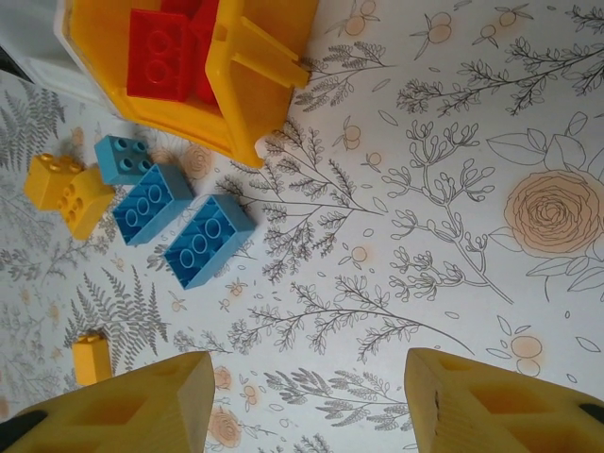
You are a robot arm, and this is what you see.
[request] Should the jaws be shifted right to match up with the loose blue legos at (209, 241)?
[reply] no
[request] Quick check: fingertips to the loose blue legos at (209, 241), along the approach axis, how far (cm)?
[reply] approximately 14.7 cm
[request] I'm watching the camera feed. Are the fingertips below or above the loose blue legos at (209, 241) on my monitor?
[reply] below
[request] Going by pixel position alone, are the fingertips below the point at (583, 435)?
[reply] no
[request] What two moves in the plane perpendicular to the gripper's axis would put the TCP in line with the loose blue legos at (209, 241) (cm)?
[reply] 6.3 cm to the left / 4.0 cm down
